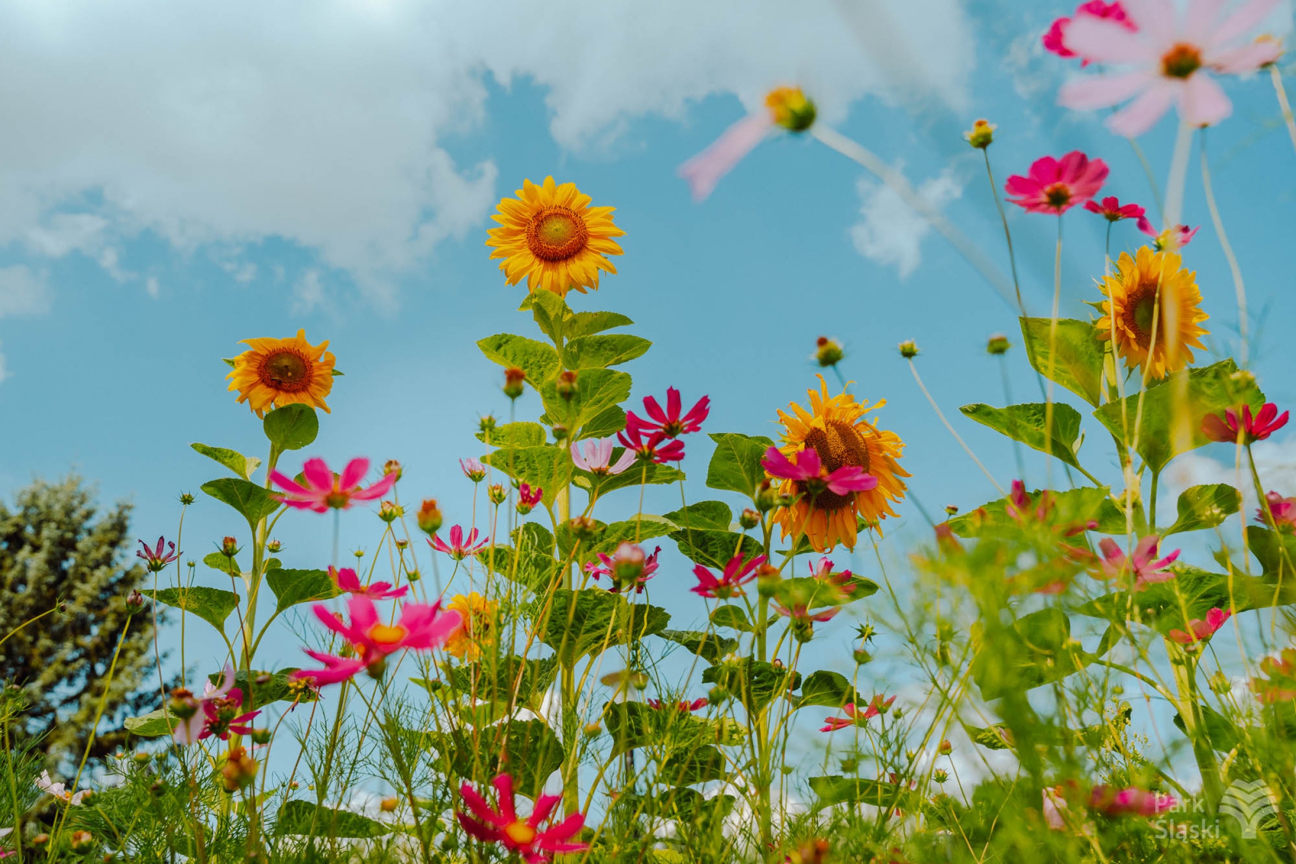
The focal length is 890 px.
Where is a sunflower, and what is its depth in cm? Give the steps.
Pixel: (836, 453)
Endpoints: (835, 545), (841, 393)
Apparent size = √((841 - 835)² + (545 - 393)²) = 152 px
Actual size ≈ 16.9 cm
Depth = focal length × actual size / apparent size = 890 × 16.9 / 152 = 99.0 cm
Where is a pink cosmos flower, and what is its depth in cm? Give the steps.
Pixel: (518, 827)
Endpoints: (455, 811), (589, 847)
Apparent size = √((589 - 455)² + (847 - 811)²) = 139 px
Actual size ≈ 8.2 cm
Depth = focal length × actual size / apparent size = 890 × 8.2 / 139 = 52.5 cm
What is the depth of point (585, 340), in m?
1.02
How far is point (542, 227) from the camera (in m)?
1.21
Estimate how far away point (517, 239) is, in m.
1.22
